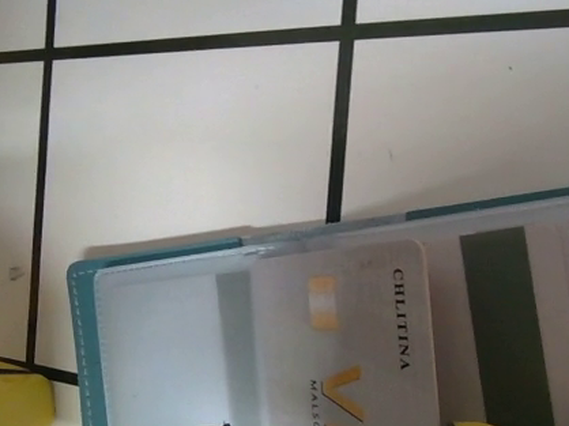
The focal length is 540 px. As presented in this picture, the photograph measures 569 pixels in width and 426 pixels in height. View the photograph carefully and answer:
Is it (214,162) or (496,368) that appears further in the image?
(214,162)

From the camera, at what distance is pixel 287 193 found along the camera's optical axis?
0.457 feet

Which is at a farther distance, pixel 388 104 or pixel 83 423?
pixel 83 423

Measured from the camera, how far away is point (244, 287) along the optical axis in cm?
13.2

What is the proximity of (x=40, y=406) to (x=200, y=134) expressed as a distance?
0.310 ft

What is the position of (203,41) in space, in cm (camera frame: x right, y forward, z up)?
(-2.2, 15.4, 4.7)

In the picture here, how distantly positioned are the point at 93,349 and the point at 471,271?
0.344 ft

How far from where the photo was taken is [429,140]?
124mm

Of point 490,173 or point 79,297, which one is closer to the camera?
point 490,173

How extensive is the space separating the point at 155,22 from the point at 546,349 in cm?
13.4

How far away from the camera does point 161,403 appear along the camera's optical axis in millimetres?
141

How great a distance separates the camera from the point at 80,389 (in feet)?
0.50

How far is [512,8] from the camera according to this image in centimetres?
11.8

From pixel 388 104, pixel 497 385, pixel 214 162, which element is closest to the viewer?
pixel 497 385

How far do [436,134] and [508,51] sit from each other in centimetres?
2.4

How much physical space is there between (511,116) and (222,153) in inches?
2.91

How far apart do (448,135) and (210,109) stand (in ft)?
0.21

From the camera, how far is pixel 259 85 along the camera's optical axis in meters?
0.14

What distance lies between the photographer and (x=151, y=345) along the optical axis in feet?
0.47

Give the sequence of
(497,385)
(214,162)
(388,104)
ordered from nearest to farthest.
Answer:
(497,385), (388,104), (214,162)

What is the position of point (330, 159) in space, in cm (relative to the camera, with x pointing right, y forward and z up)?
(1.2, 13.5, 1.3)

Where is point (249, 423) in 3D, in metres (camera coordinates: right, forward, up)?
(-0.008, 0.127, -0.051)

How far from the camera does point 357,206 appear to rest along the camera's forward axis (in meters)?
0.13
